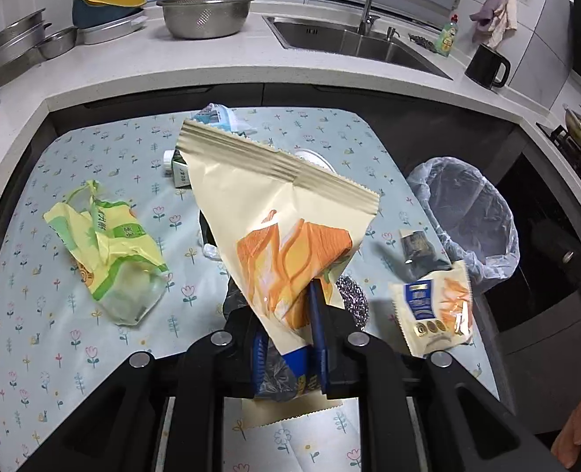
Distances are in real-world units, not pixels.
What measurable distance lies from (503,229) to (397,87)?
1.354ft

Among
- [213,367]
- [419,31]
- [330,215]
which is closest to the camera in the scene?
[213,367]

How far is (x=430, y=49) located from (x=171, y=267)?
1.274 m

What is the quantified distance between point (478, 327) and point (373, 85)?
1217 millimetres

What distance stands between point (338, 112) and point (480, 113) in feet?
1.942

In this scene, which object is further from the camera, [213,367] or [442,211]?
[442,211]

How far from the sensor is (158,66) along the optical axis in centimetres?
42.3

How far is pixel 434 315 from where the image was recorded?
0.789ft

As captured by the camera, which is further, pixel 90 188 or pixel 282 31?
pixel 282 31

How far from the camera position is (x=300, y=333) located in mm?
101

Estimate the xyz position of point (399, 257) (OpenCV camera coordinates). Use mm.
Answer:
(141, 30, 334)

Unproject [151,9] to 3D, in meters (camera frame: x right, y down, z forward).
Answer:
(-0.506, -0.802, 0.626)

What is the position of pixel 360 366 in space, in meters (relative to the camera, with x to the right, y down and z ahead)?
(0.020, 0.038, 0.071)

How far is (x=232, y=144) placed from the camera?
103 mm

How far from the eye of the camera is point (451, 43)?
0.825 meters

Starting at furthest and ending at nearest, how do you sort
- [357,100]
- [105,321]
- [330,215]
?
1. [357,100]
2. [105,321]
3. [330,215]

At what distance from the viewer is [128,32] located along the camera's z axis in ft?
1.816

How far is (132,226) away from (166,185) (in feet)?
0.285

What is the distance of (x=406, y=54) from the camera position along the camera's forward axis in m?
0.801

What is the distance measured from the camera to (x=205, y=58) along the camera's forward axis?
45.8 cm

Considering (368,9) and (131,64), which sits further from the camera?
(368,9)

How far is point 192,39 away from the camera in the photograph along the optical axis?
0.527 metres

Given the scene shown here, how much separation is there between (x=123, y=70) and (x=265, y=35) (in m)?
0.389
